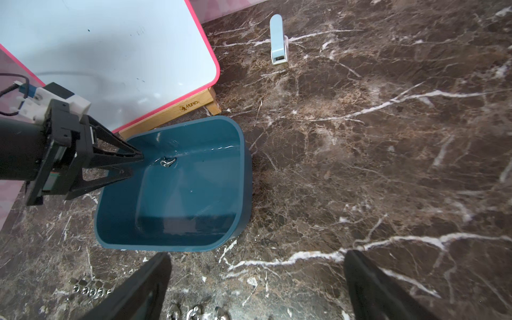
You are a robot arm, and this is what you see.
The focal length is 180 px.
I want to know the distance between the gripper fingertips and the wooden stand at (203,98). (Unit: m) About 0.261 m.
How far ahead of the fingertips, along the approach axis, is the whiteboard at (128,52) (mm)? Close to 243 mm.
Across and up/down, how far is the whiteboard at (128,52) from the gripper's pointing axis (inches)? The gripper should go 7.5 in left and 4.1 in up.
